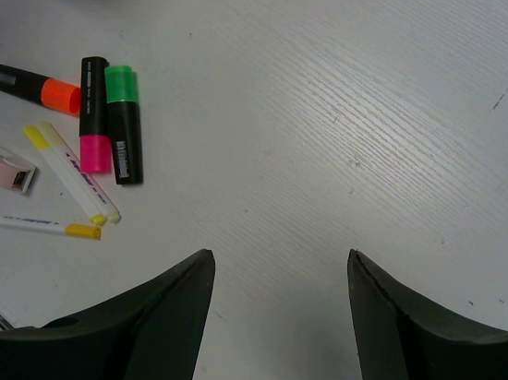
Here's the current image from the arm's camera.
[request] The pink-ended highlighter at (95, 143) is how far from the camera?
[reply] 32.5 cm
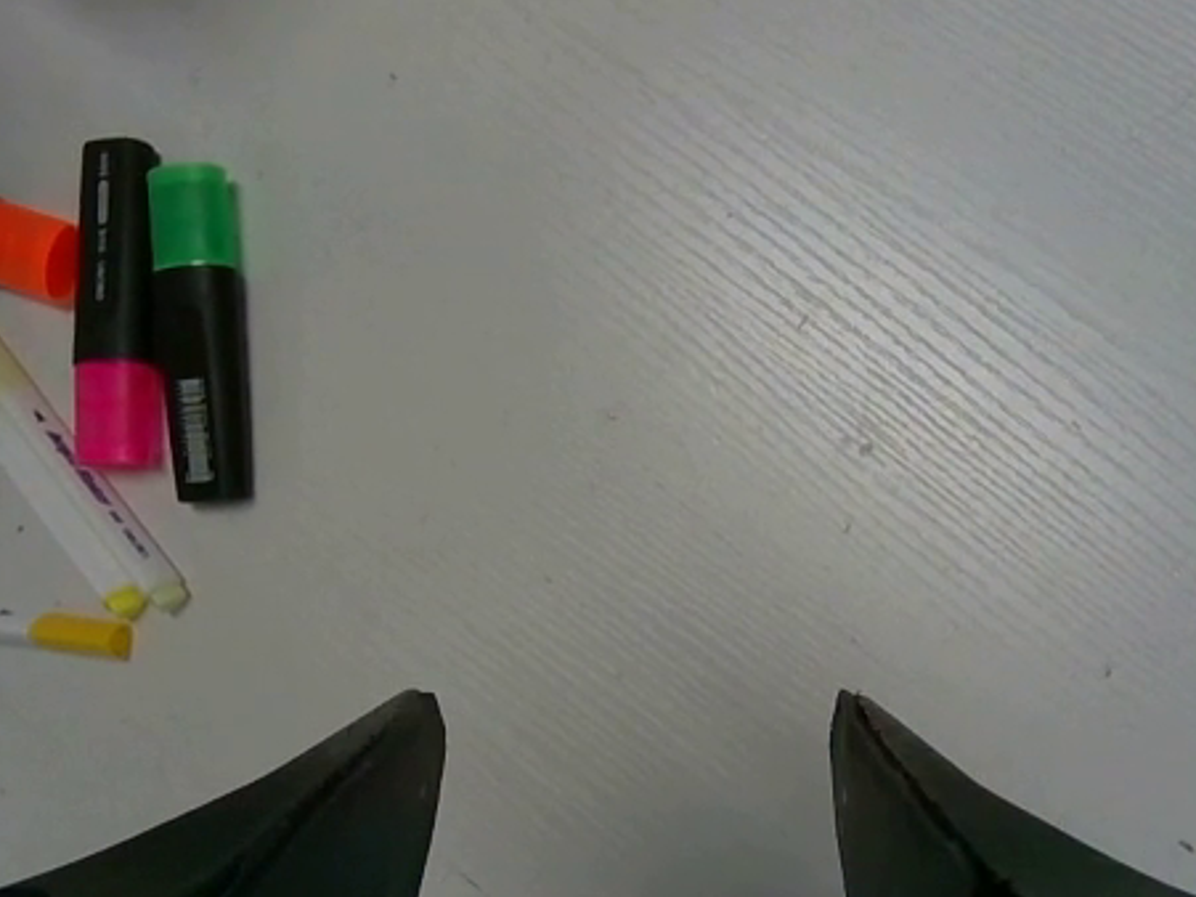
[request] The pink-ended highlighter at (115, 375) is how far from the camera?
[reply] 32.8 cm
